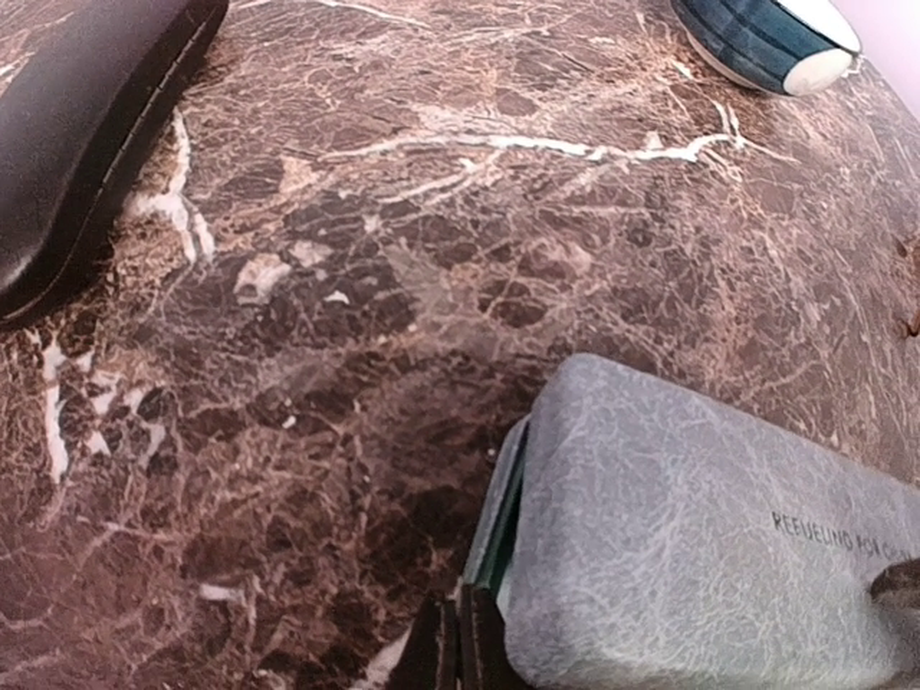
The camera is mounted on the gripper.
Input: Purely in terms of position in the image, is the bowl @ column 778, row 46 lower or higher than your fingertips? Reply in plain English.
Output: In the image, the bowl @ column 778, row 46 appears higher than the fingertips.
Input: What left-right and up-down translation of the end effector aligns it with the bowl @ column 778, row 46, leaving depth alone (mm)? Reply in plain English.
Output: 148 mm to the right and 147 mm up, then it's aligned.
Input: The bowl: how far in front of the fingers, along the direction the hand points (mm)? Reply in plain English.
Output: About 142 mm along the axis.
